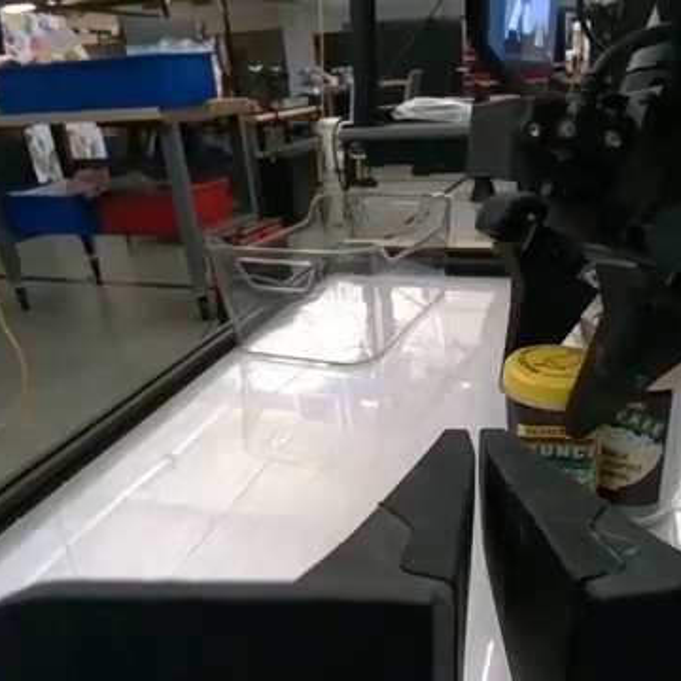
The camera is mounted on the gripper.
| forward distance from the gripper tips along the gripper's pointing direction to the yellow-lidded spice jar at (541, 367) | 6.3 in. |
| the yellow-lidded spice jar at (541, 367) lateral side vs the fingertips | Right. |
